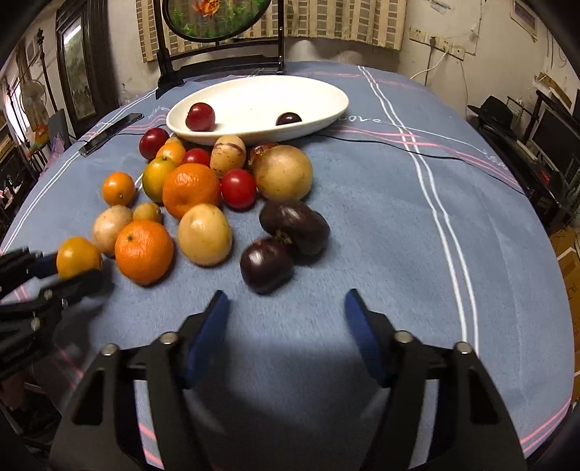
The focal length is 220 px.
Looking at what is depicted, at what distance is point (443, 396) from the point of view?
1.95 inches

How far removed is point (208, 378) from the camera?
0.097m

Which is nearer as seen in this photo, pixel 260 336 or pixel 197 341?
pixel 197 341

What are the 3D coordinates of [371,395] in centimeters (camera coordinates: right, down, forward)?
(4.4, 8.4, 8.9)

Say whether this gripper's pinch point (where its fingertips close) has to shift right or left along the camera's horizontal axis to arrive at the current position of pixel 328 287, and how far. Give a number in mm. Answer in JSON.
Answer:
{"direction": "right", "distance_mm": 24}

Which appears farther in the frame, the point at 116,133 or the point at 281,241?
the point at 116,133

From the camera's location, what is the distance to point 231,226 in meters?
0.162

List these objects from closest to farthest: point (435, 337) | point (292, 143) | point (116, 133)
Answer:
point (435, 337) < point (292, 143) < point (116, 133)

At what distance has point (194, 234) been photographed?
124 millimetres

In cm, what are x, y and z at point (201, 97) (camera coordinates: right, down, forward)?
(-14.6, -23.5, 30.4)

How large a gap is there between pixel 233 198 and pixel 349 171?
4.32 inches

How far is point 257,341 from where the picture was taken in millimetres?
111

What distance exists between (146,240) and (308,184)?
12.1cm

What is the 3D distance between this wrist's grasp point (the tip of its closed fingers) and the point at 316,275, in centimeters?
2.2

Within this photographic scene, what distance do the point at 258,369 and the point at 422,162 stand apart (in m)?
0.251

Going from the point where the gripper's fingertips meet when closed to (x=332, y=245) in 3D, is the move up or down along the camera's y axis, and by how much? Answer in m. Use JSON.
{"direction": "up", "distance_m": 0.030}

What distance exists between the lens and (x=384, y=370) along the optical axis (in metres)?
0.060

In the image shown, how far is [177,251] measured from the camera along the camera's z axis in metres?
0.148

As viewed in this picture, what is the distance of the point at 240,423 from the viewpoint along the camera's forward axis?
82 mm

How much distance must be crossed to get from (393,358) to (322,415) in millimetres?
55

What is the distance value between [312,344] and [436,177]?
207mm

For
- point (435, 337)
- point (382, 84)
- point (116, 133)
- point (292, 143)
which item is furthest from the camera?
point (382, 84)

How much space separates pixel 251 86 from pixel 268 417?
44.7cm

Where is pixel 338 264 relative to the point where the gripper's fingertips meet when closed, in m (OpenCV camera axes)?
(0.032, -0.019, 0.010)

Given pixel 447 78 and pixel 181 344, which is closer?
pixel 181 344

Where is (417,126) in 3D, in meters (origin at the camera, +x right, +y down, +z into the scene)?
(0.194, -0.164, 0.261)

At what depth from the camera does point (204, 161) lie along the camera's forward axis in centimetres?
18.8
